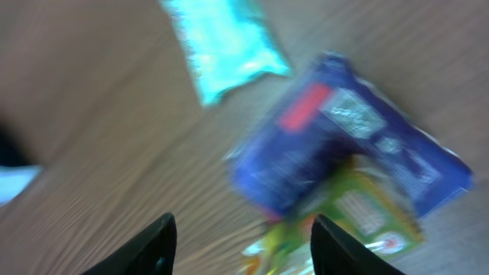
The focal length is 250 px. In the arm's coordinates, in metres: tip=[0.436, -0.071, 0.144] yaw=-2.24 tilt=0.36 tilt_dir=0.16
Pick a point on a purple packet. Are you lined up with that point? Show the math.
Purple packet: at (335, 121)
Where the gripper would land: (274, 164)
Gap right in the picture ≈ 0.038 m
Gap up in the picture ≈ 0.033 m
Picture right, in the arm's axes = (cos(yaw), sin(yaw)) = (cos(-2.24), sin(-2.24)) = (-0.620, -0.784)
Picture up, in the arm's axes = (-sin(yaw), cos(yaw)) = (0.784, -0.620)
Move = gap right * picture right + gap up * picture up = 0.038 * (-0.620, -0.784) + 0.033 * (0.784, -0.620) = (0.002, -0.050) m
New position = tip + move = (0.436, -0.071) + (0.002, -0.050) = (0.438, -0.121) m
Distance to move = sqrt(0.002^2 + (-0.050)^2) = 0.050 m
Lined up (within 0.02 m)? 0.050 >= 0.02, so no
